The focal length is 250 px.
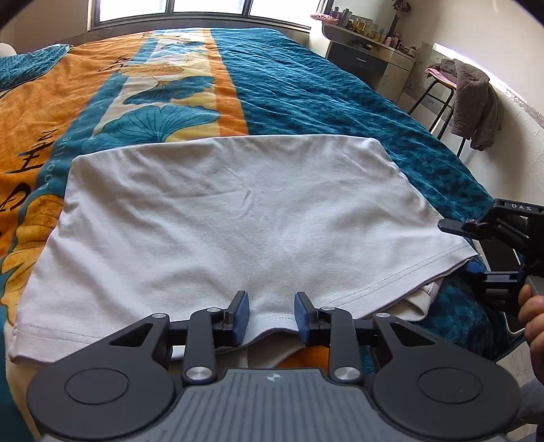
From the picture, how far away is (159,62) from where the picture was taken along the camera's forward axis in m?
0.553

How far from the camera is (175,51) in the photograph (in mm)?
663

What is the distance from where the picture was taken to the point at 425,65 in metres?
1.584

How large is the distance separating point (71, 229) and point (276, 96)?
45.3 cm

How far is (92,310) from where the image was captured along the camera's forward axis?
0.131 metres

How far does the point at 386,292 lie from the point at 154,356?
169 millimetres

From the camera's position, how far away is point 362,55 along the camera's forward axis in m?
1.608

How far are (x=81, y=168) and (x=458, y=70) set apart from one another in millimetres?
1952

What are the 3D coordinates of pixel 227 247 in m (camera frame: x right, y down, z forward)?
(-0.039, 0.007, 0.206)

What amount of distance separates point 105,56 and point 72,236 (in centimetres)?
99.0

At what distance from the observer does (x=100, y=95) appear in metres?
0.375

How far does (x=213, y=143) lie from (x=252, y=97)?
207 mm

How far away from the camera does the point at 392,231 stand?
0.255 meters

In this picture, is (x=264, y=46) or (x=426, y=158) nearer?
(x=426, y=158)

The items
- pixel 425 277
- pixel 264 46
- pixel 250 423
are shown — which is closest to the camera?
pixel 250 423

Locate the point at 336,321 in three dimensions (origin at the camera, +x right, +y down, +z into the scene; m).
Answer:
(0.024, 0.032, 0.092)

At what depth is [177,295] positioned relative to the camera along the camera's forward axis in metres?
0.166

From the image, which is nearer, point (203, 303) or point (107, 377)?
point (107, 377)

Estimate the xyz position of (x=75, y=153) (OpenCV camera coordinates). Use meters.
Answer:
(-0.280, -0.121, 0.257)

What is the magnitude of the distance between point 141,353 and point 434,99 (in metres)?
2.378

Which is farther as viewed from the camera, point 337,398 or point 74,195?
point 74,195

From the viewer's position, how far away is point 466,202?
1.095ft

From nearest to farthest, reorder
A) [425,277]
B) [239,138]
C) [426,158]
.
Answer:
[425,277]
[239,138]
[426,158]
